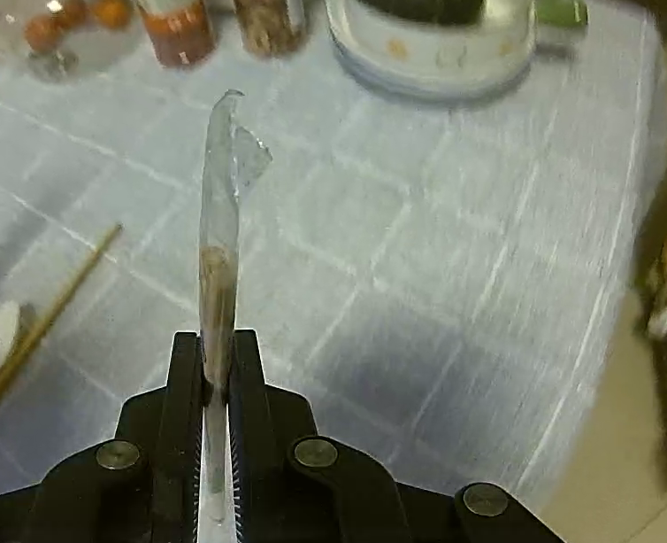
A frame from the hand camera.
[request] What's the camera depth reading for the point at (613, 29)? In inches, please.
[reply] Roughly 17.4 inches.
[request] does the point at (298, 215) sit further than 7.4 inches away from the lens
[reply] yes
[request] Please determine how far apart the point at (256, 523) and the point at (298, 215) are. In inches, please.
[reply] Around 11.7 inches, point to point.
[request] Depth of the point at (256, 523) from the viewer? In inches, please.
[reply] Looks like 2.8 inches.
